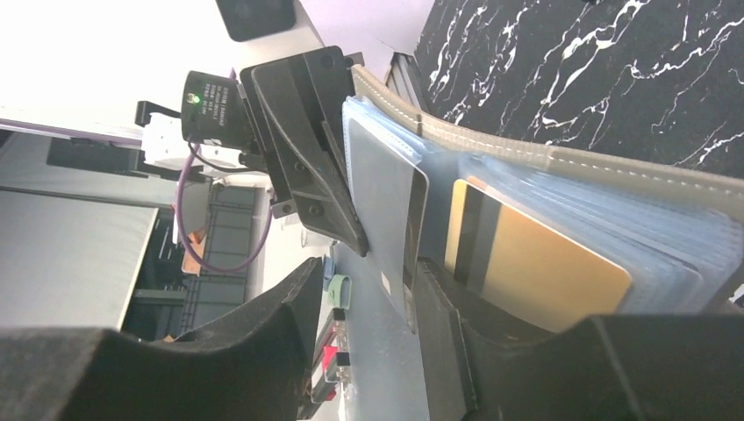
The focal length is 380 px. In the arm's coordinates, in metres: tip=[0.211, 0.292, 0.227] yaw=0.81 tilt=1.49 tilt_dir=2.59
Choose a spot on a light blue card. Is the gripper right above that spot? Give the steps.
Light blue card: at (387, 211)
Going straight down, the gripper lands at: (700, 302)
Offset right in the image ≈ 0.008 m (measured parallel to the ground, though from here the point appears left of the landing spot)
Offset up in the image ≈ 0.020 m
Image right, in the arm's axes = (cos(yaw), sin(yaw)) = (cos(0.81), sin(0.81)) = (0.689, 0.724)
Image up, in the arm's axes = (-sin(yaw), cos(yaw)) = (-0.724, 0.689)
Move = offset right · image right + offset up · image up = 0.008 · (0.689, 0.724) + 0.020 · (-0.724, 0.689) = (-0.009, 0.020) m
New position = tip + move = (0.211, 0.292) + (-0.009, 0.020) = (0.202, 0.312) m
Length of the move = √((-0.009)² + 0.020²) = 0.022 m
Lined up (within 0.02 m)? 0.022 ≥ 0.02, so no
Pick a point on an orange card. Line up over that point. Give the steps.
Orange card: at (547, 267)
Going straight down, the gripper lands at: (700, 302)
Offset right in the image ≈ 0.061 m (measured parallel to the ground, though from here the point appears left of the landing spot)
Offset up in the image ≈ -0.019 m (measured parallel to the ground, though from here the point appears above the landing spot)
Image right, in the arm's axes = (cos(yaw), sin(yaw)) = (cos(0.81), sin(0.81)) = (0.689, 0.724)
Image up, in the arm's axes = (-sin(yaw), cos(yaw)) = (-0.724, 0.689)
Move = offset right · image right + offset up · image up = 0.061 · (0.689, 0.724) + (-0.019) · (-0.724, 0.689) = (0.056, 0.031) m
New position = tip + move = (0.211, 0.292) + (0.056, 0.031) = (0.267, 0.323) m
Length of the move = √(0.056² + 0.031²) = 0.064 m
Lined up already (within 0.02 m)? 0.064 ≥ 0.02, so no
